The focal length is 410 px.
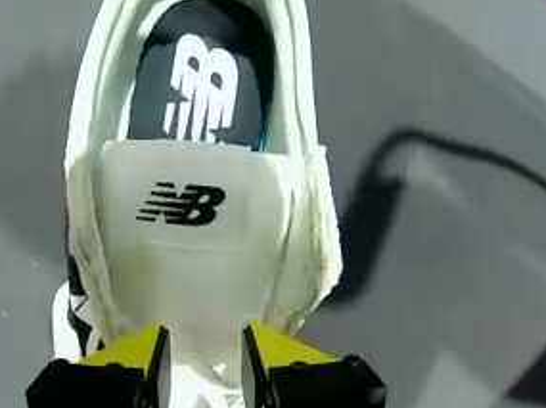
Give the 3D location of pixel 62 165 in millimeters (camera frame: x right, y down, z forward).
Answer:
(-107, -19, 188)

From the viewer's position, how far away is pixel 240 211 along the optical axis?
0.391 feet

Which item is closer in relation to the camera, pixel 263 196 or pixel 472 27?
pixel 263 196

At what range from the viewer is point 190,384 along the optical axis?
12.8cm

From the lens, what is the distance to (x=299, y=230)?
121 mm

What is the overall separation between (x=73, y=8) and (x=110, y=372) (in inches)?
7.72

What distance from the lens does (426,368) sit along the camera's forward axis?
24.6cm

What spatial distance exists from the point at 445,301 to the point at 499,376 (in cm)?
10.1

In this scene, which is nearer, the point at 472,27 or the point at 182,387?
the point at 182,387

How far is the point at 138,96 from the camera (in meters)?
0.160

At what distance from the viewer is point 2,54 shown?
176mm

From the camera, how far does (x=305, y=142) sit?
0.402 ft

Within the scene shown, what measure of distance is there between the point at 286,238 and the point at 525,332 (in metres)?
0.272

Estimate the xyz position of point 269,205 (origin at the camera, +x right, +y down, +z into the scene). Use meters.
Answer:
(-0.001, 0.001, 0.120)

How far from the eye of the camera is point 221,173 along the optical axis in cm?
11.8

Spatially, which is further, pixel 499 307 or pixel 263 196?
pixel 499 307

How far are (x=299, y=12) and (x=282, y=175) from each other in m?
0.052

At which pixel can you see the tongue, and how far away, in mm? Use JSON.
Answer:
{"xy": [181, 207], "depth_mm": 119}
